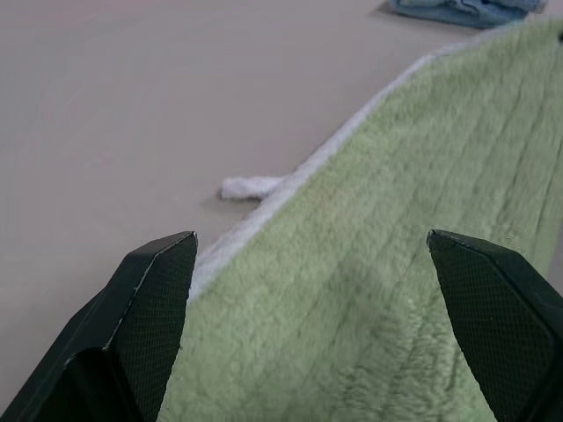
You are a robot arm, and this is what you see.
Prompt: I'd like the distance from the camera to the spot at (465, 292). Give it in millimeters.
Response: Its depth is about 83 millimetres.

Prompt: I'd like the distance from the camera to the spot at (179, 199). Give it in millimeters.
Response: Its depth is about 180 millimetres.

Prompt: I'd like the distance from the camera to the spot at (409, 240). Give it in millimeters.
Response: Its depth is about 133 millimetres.

Prompt: I'd like the distance from the camera to the spot at (385, 337). Give it in millimeters.
Response: Its depth is about 107 millimetres.

